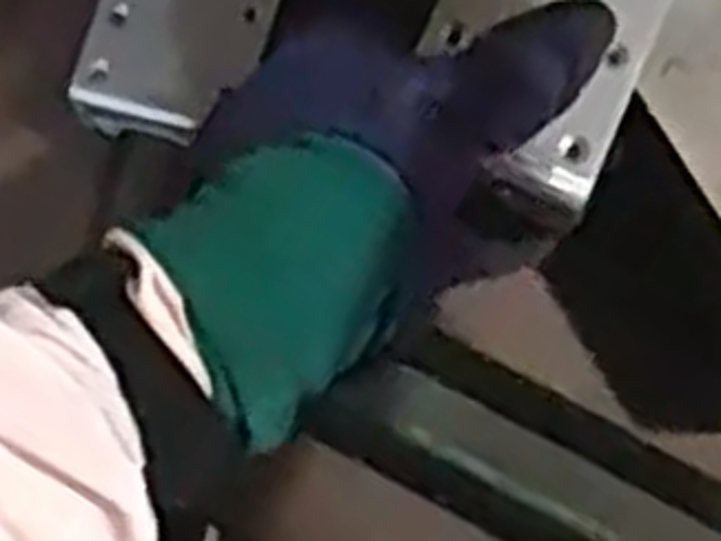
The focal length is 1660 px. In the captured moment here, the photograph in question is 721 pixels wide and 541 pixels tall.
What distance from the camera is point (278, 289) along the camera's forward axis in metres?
0.419

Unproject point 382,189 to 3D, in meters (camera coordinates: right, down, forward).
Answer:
(0.006, -0.021, 0.425)

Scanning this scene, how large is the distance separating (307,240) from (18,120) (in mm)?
230

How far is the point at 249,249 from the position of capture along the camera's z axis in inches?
16.38

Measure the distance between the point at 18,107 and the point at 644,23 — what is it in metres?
0.252

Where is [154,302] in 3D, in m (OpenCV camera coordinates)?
(-0.050, 0.008, 0.403)

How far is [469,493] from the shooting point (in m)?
0.563

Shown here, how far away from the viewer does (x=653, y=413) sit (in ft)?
1.755

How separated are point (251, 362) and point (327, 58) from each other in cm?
8.3

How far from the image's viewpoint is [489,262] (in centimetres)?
52.1

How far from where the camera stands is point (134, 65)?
0.575 meters

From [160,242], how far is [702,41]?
6.73 inches

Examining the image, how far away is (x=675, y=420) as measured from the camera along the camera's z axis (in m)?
0.532

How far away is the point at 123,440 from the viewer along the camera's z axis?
0.397m

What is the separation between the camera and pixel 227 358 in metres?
0.415

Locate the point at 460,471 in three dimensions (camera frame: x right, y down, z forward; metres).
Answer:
(0.033, 0.066, 0.560)
